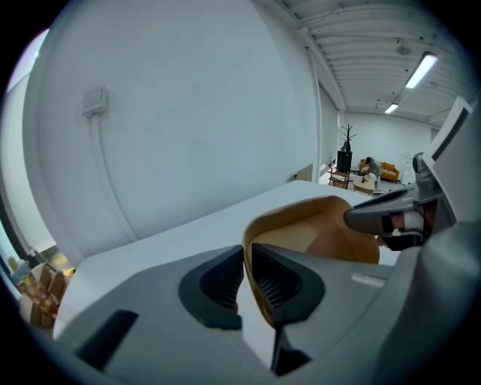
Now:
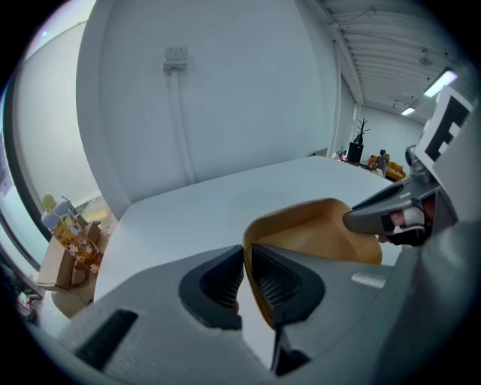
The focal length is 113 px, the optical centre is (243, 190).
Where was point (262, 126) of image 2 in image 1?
[213, 159]
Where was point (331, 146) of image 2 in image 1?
[316, 160]
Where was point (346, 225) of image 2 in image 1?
moved
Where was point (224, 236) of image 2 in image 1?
hidden
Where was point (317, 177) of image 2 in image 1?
hidden
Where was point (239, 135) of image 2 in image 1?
[180, 178]
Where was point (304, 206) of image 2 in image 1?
moved
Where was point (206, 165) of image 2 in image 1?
[144, 220]
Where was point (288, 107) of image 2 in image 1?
[251, 128]
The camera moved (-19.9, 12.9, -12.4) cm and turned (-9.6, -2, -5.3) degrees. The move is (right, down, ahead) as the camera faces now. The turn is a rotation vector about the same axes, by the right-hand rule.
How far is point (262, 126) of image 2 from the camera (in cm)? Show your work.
Same point in image 1: (213, 159)
Lens distortion: too large to triangulate
Depth ≈ 56.5 cm
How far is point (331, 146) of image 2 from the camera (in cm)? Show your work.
Same point in image 1: (316, 160)
Lens distortion: too large to triangulate
Depth ≈ 140.3 cm
